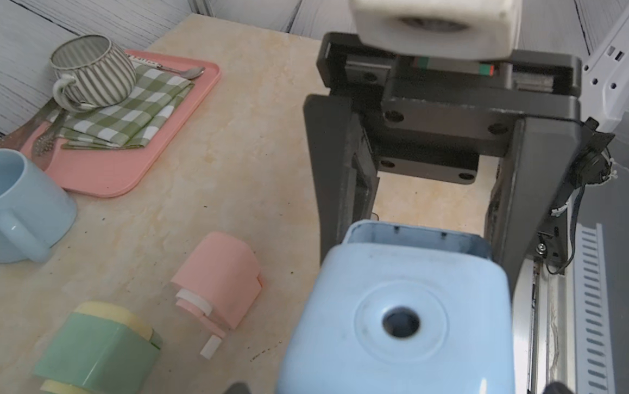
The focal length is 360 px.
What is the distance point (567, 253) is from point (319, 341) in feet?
1.502

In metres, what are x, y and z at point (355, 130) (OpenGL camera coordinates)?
(0.017, 0.024, -0.141)

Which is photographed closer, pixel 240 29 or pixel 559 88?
pixel 559 88

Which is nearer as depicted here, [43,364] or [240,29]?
[43,364]

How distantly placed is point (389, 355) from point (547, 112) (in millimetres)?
92

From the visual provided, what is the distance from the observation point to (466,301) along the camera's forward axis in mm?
81

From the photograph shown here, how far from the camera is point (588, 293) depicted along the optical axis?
0.384 metres

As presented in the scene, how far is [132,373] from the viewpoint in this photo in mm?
378

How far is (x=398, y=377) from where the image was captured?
0.071 meters

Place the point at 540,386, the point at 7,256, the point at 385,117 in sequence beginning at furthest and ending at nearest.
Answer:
1. the point at 7,256
2. the point at 540,386
3. the point at 385,117

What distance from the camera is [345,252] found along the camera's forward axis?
0.326ft

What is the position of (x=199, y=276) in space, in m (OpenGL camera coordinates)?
(-0.102, -0.069, -0.372)

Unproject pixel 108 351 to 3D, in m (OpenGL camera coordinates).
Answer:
(-0.166, -0.120, -0.349)

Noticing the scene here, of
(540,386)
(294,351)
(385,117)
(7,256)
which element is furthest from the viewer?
(7,256)

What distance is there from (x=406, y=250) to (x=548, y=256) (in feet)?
1.362

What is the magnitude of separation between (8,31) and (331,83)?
646 millimetres

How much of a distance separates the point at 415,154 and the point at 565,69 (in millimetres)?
70

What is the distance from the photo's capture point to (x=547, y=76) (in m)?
0.117

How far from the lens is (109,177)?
1.837 feet

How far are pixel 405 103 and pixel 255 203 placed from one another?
0.402 meters

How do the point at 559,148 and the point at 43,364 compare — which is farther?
the point at 43,364

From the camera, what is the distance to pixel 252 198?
518mm

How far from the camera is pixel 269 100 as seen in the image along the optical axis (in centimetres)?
64.1
